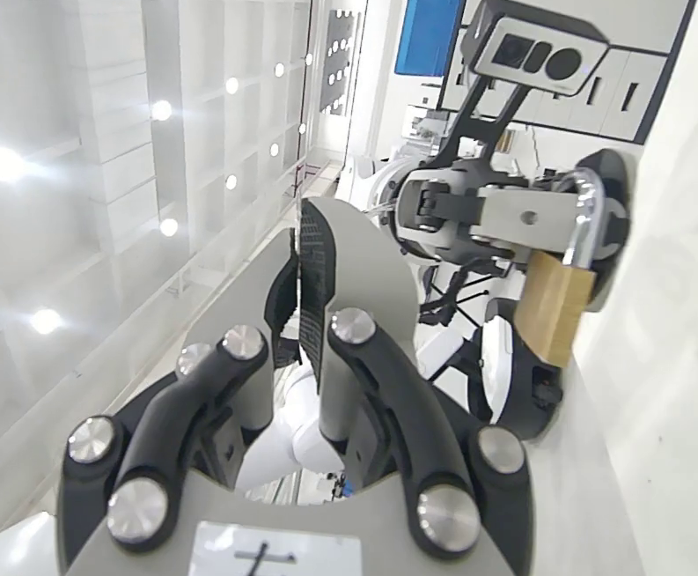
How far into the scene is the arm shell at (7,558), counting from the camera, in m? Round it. 0.37 m
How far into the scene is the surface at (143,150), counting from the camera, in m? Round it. 3.71 m
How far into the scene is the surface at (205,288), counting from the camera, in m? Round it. 5.41 m
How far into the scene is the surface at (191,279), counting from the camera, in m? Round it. 5.07 m
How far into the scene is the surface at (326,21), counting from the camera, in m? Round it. 5.89 m
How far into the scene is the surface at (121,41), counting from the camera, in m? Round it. 3.07 m
